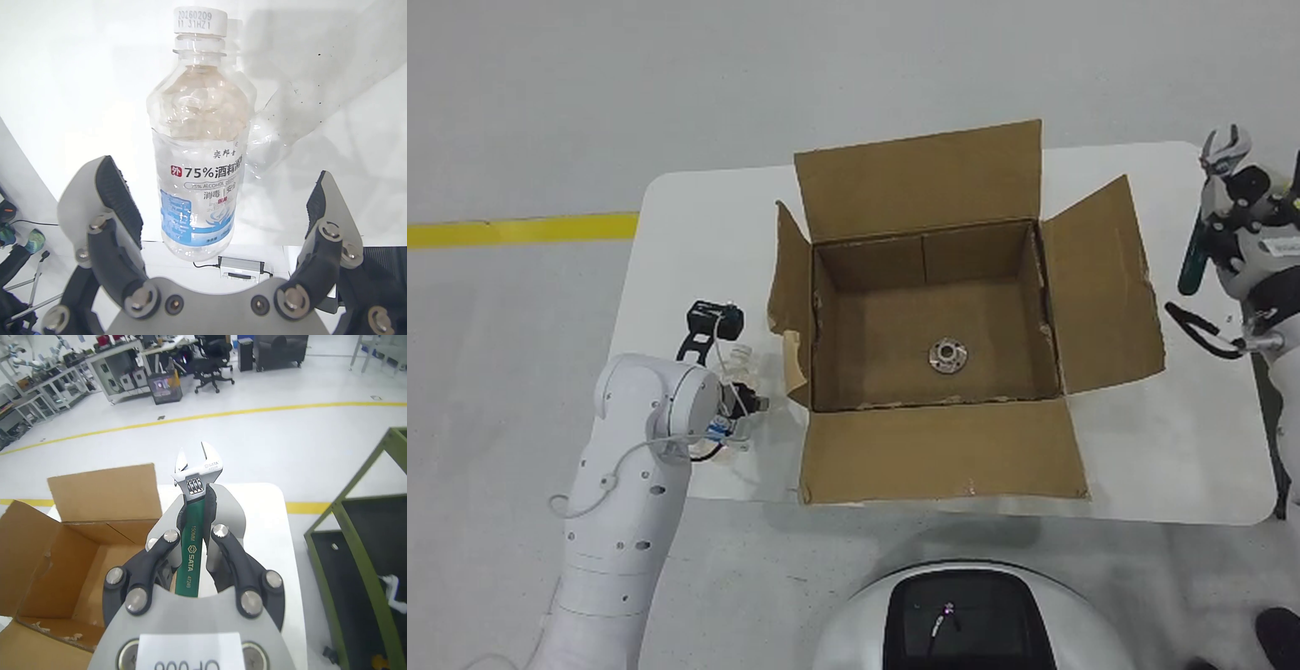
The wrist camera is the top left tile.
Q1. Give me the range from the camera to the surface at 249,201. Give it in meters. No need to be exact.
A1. I'd say 0.20 meters.

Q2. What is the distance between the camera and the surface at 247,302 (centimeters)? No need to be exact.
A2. The surface at 247,302 sits about 6 centimeters away.

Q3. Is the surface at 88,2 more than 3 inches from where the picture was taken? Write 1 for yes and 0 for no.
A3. 1

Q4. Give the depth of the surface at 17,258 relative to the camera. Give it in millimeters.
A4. Approximately 1533 millimeters.

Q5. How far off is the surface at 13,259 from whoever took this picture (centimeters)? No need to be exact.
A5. Estimated at 151 centimeters.

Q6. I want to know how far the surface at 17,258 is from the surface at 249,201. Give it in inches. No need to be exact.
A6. I'd say 82 inches.

